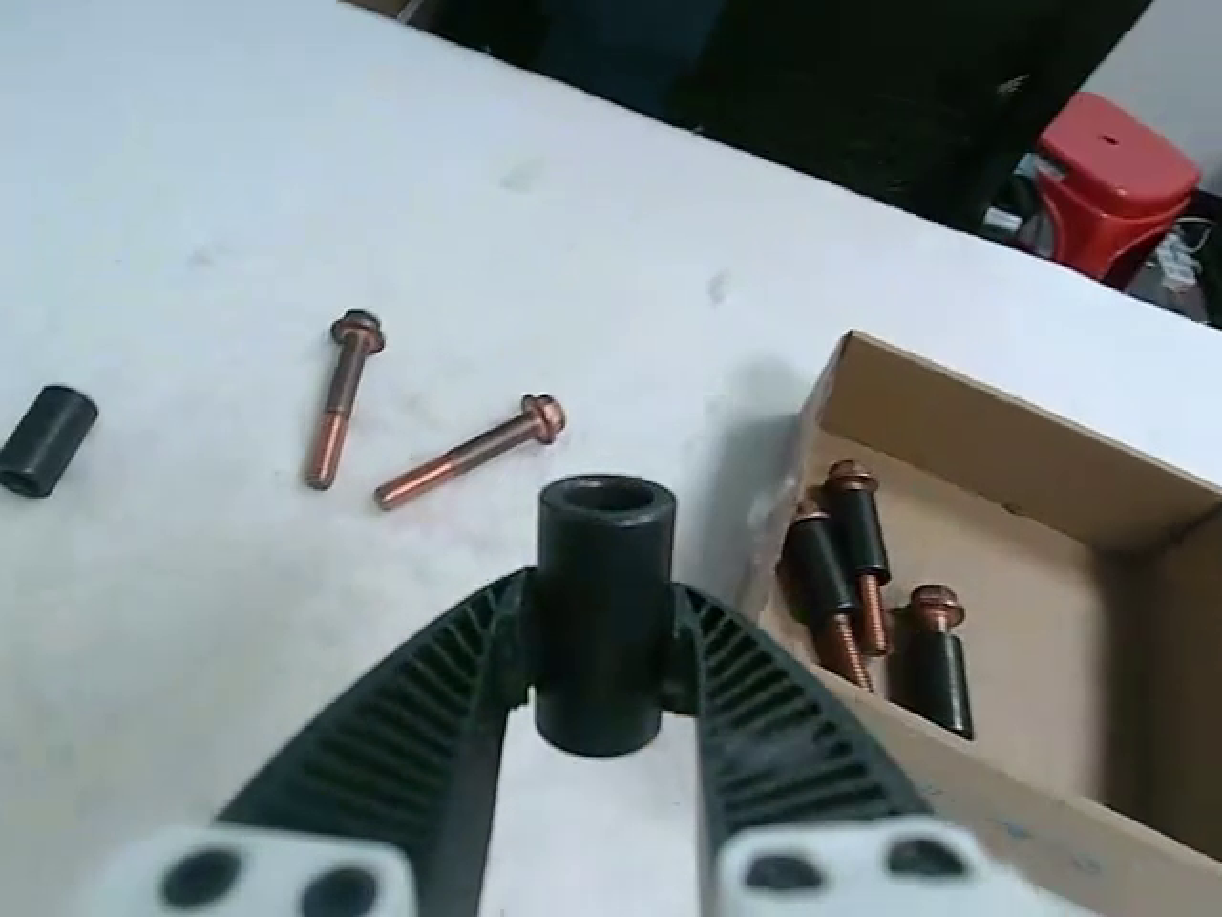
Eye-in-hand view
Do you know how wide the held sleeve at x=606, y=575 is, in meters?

0.020 m

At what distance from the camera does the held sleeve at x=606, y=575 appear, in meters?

0.122 m

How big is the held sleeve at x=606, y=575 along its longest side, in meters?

0.043 m

